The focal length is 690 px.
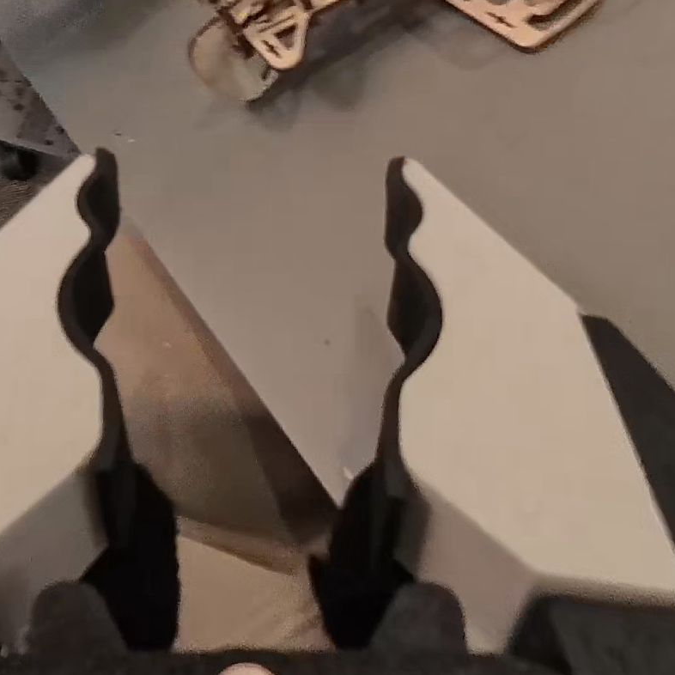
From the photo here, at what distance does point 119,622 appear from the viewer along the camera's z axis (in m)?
0.197

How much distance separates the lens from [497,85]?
0.719 feet

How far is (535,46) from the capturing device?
216mm

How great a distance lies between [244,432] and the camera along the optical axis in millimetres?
219

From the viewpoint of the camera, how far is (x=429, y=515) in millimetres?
73

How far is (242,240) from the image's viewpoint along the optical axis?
0.751 feet

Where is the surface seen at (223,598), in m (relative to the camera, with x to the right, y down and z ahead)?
(-0.033, 0.069, 0.200)

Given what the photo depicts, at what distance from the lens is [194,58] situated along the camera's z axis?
219 mm

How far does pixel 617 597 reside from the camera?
0.068 meters

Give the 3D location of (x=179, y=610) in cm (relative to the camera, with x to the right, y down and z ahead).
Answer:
(-4.6, 7.4, 20.3)

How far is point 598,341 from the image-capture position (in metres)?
0.093

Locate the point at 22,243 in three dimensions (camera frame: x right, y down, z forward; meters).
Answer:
(-0.048, -0.015, 0.099)
